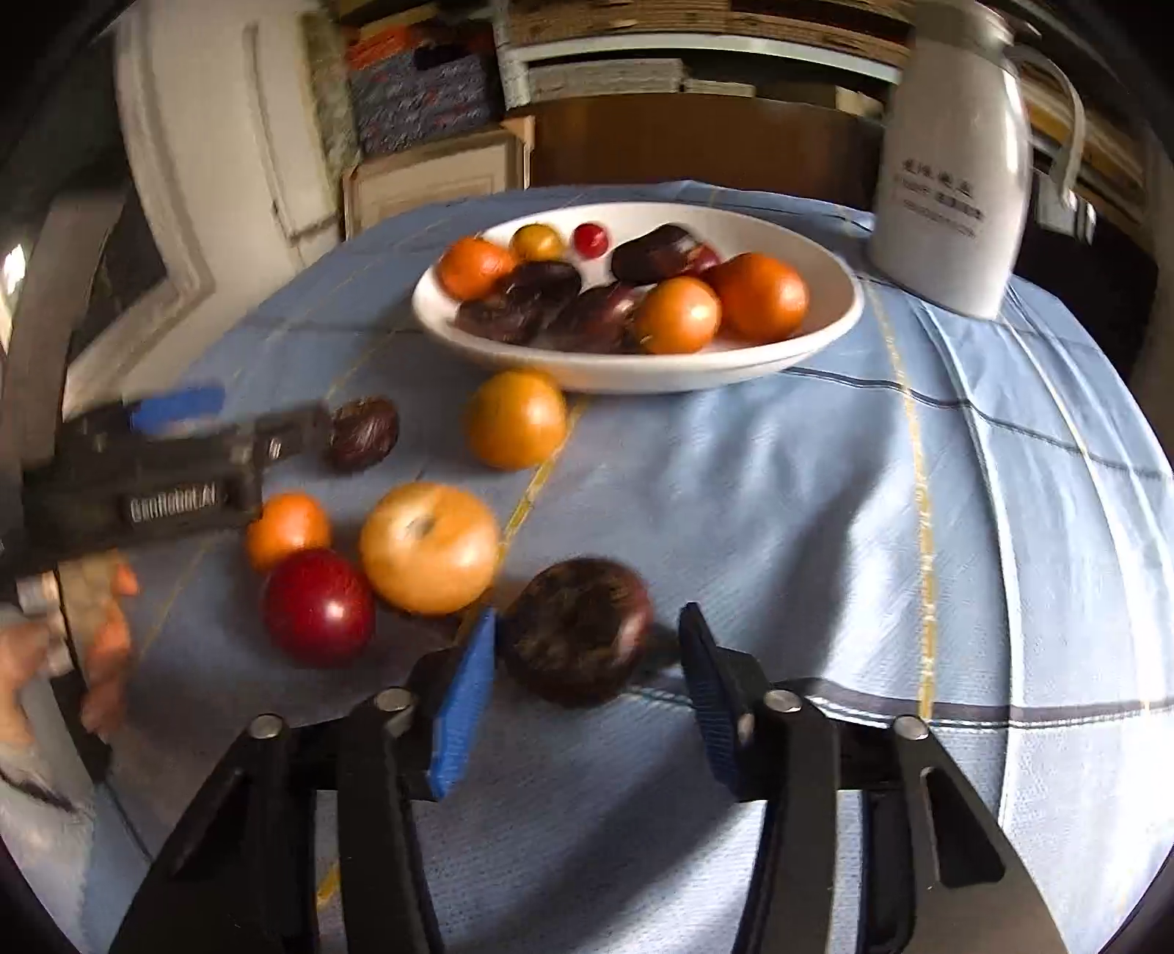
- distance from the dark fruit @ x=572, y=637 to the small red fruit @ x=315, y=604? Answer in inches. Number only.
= 2.9
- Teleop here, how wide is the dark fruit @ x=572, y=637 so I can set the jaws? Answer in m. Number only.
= 0.036
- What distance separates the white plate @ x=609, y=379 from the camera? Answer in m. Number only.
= 0.164
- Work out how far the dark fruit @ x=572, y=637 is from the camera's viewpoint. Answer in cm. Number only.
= 11.0
